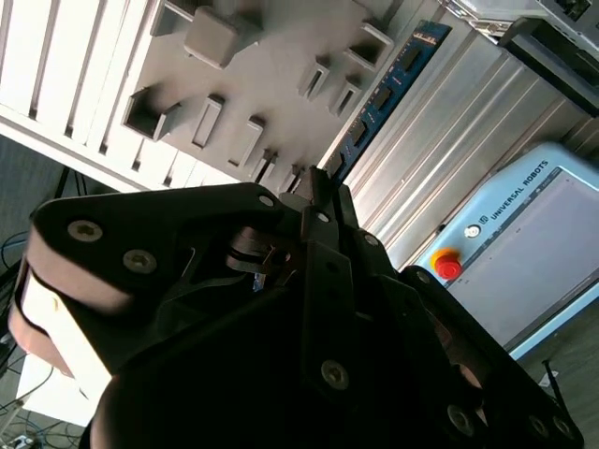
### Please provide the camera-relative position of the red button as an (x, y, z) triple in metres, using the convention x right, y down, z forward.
(0.173, 0.053, 0.429)

